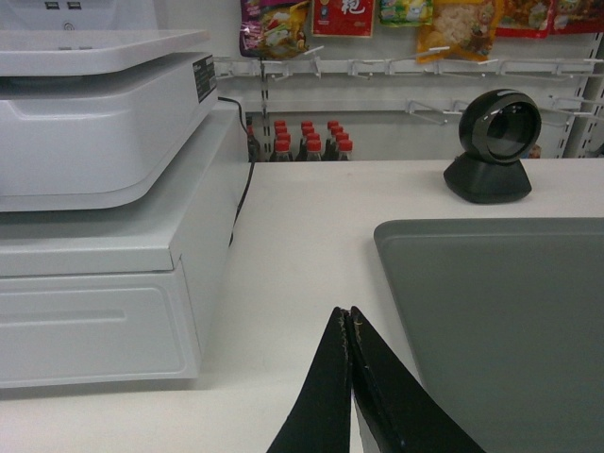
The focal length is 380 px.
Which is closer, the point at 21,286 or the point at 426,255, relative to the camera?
the point at 21,286

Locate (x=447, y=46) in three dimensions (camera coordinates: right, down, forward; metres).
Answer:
(0.353, -0.476, 0.958)

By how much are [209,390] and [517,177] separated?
1.476ft

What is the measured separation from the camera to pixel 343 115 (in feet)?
3.539

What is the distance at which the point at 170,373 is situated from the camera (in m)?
0.232

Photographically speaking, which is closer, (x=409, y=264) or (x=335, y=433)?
(x=335, y=433)

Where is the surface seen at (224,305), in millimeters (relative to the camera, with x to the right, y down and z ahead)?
(-71, 61, 322)

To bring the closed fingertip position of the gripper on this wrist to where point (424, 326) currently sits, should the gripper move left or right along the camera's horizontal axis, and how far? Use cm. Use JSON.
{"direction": "right", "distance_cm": 8.1}

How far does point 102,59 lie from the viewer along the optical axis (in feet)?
0.543

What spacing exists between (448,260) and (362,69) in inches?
30.79

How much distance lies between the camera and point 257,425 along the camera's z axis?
0.739ft

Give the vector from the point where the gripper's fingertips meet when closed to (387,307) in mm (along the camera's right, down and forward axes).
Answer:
(57, 39, 218)

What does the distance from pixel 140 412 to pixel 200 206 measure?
135 mm

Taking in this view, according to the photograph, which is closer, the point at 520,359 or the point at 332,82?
the point at 520,359

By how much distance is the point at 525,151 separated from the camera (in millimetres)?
483

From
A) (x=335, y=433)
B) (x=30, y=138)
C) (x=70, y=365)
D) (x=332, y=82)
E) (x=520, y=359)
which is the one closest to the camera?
(x=335, y=433)

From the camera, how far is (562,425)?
0.730 feet

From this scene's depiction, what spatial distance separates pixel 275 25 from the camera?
0.912 meters

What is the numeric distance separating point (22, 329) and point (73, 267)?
2.15 inches

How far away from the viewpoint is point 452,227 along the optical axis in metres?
0.412

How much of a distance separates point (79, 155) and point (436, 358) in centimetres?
24.8

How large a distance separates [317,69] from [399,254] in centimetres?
76.3

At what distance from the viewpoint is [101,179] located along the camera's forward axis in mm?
178

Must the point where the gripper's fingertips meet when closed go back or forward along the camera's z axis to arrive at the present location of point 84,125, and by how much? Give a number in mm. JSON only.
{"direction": "forward", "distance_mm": 69}

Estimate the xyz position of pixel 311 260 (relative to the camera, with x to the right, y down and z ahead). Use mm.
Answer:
(3, 27, 381)

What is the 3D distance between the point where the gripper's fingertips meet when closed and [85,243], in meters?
0.150

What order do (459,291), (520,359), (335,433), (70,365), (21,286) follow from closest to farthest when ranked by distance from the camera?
1. (335,433)
2. (21,286)
3. (70,365)
4. (520,359)
5. (459,291)
